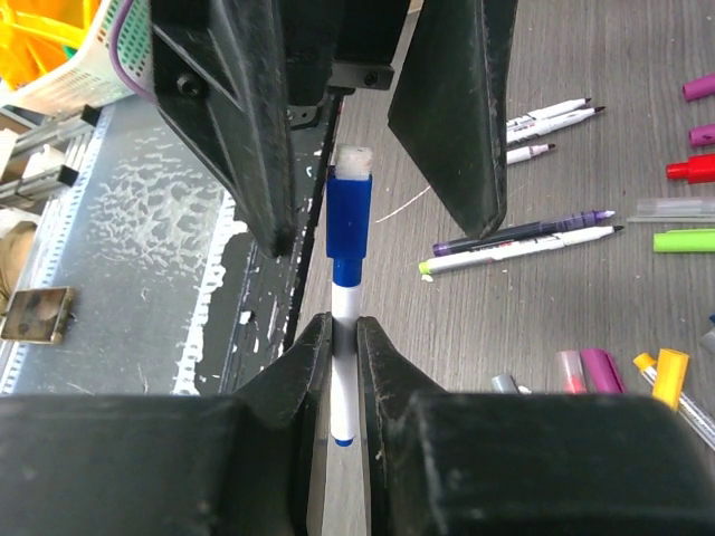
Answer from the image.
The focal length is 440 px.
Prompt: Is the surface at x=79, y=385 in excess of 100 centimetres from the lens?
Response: nope

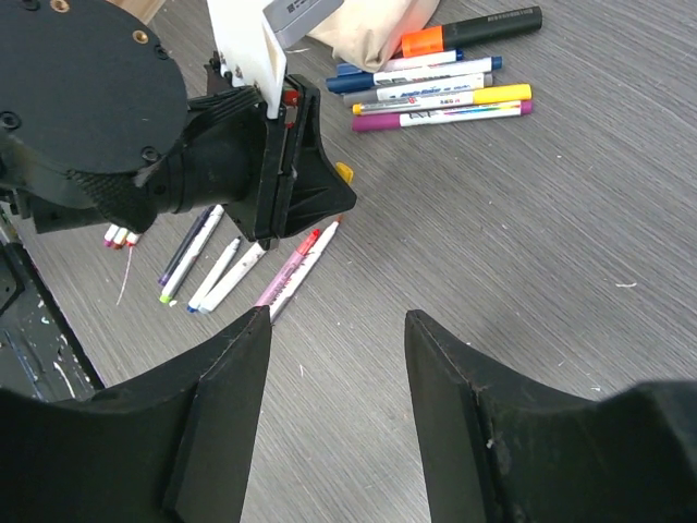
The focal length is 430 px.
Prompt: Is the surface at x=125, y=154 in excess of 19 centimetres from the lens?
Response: nope

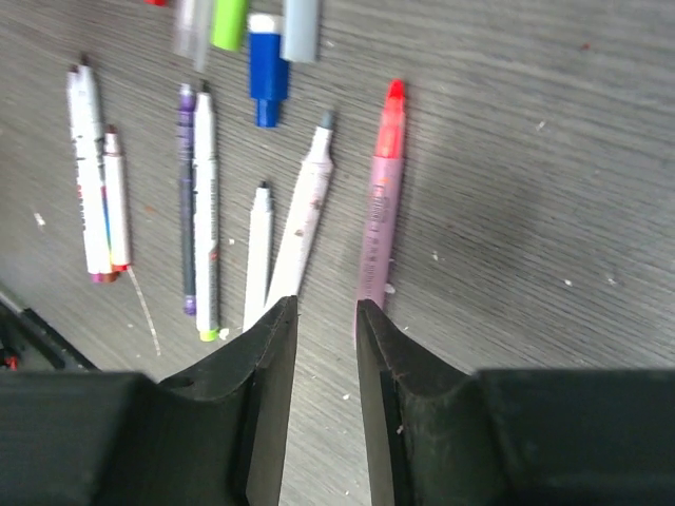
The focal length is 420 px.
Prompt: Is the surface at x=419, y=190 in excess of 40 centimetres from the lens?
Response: nope

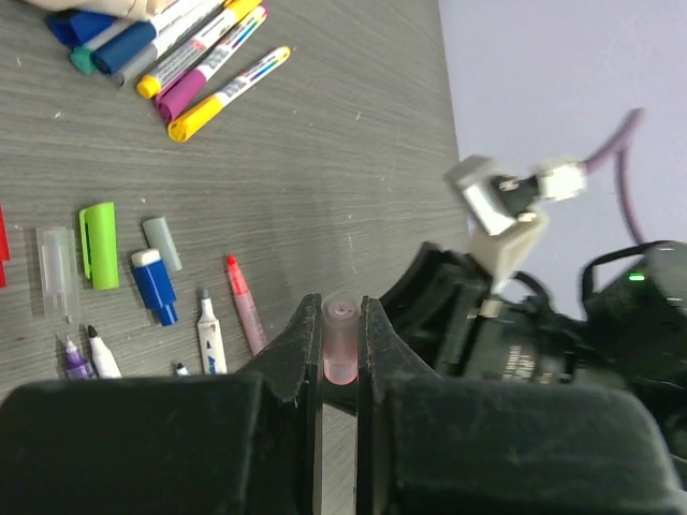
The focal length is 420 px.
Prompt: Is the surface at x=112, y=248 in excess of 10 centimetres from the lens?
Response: yep

